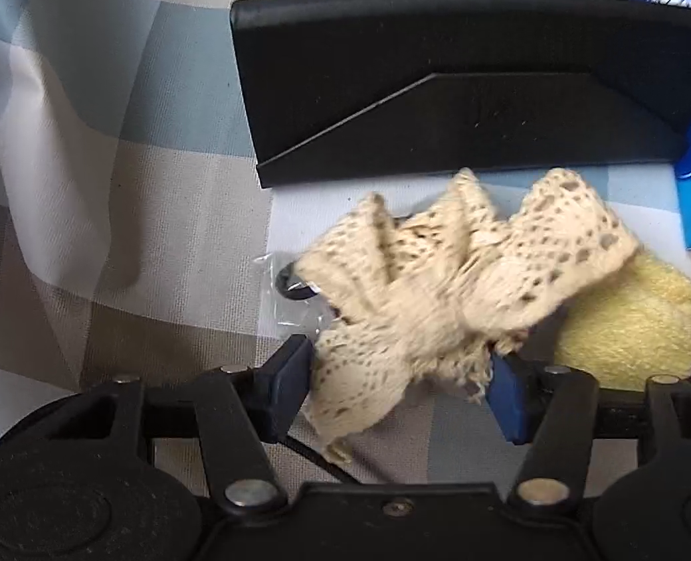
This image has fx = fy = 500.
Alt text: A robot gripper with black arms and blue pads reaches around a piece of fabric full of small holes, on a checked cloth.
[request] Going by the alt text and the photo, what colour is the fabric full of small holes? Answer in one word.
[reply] Beige
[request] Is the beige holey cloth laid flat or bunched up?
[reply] Bunched up and crumpled
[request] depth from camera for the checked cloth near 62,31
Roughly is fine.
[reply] 15 cm
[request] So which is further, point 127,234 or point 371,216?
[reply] point 127,234
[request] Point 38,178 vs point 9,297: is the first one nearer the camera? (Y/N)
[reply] Y
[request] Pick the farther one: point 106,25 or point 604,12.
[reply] point 106,25
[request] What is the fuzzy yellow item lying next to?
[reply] It is lying next to the crumpled beige cloth with holes in it.
